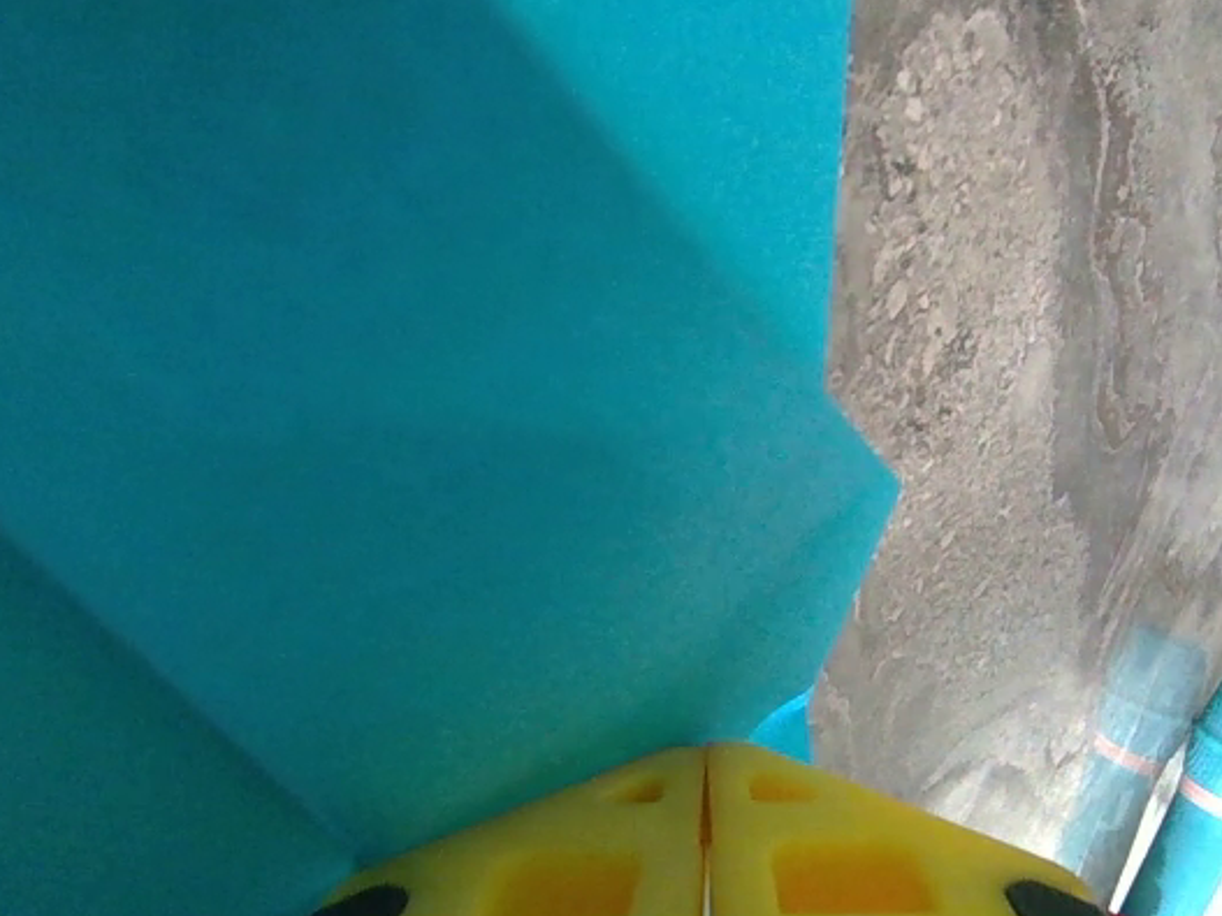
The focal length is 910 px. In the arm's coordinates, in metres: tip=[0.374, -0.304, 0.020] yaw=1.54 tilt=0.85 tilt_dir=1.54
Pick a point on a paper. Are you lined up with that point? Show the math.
Paper: at (397, 358)
Where the gripper would land if it went straight down: (673, 776)
Error right in the image ≈ -0.026 m
Error up in the image ≈ 0.053 m
Image right, in the arm's axes = (cos(yaw), sin(yaw)) = (cos(1.54), sin(1.54)) = (0.031, 1.000)
Image up, in the arm's axes = (-sin(yaw), cos(yaw)) = (-1.000, 0.031)
Move = error right * image right + error up * image up = -0.026 * (0.031, 1.000) + 0.053 * (-1.000, 0.031) = (-0.054, -0.024) m
Goal = tip + move = (0.374, -0.304) + (-0.054, -0.024) = (0.320, -0.328) m
Length of the move = sqrt((-0.054)^2 + (-0.024)^2) = 0.059 m
Lined up (within 0.02 m)? 0.059 >= 0.02, so no
